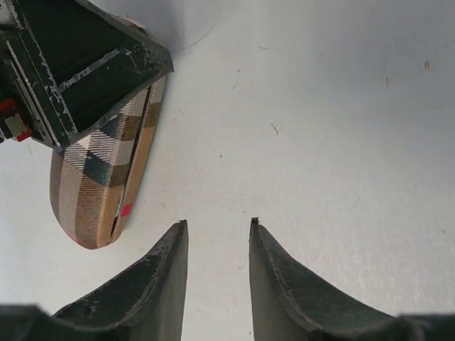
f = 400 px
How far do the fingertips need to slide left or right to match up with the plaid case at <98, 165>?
7.3 centimetres left.
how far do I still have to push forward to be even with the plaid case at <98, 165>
8.4 centimetres.
